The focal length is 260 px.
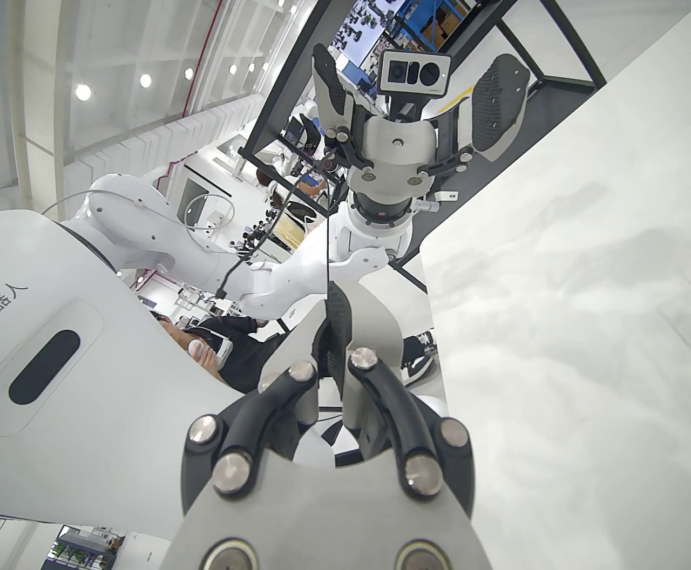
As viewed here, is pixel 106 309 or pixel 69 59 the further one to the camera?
pixel 69 59

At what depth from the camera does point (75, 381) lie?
217 millimetres

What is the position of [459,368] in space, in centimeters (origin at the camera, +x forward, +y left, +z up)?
(33.8, -16.2, -11.9)

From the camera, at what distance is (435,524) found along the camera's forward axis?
5.1 cm

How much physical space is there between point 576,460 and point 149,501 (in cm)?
38.3

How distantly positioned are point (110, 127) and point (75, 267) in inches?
153.54

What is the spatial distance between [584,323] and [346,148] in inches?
11.09

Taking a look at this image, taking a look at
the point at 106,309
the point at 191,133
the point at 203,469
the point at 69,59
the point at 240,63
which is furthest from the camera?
the point at 240,63

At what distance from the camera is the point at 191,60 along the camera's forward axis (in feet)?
10.988

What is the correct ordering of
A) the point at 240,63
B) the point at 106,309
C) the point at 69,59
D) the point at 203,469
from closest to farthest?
the point at 203,469
the point at 106,309
the point at 69,59
the point at 240,63

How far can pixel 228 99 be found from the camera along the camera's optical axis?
14.556 ft

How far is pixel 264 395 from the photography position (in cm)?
7.4

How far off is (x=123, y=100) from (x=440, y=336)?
4.100m

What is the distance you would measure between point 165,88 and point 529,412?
4.673 metres

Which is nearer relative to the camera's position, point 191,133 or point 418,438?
point 418,438

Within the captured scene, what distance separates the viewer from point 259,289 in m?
0.477

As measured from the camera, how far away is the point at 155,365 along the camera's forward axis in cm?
27.7

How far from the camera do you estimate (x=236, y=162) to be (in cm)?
470.4

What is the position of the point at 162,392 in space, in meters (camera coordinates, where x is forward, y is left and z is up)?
(0.274, 0.185, -0.121)

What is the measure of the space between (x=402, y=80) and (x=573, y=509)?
0.390 meters

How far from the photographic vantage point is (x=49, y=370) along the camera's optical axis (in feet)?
0.665

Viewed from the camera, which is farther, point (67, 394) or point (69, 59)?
point (69, 59)

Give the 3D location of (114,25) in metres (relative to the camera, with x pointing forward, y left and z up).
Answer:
(2.103, 2.028, 2.336)
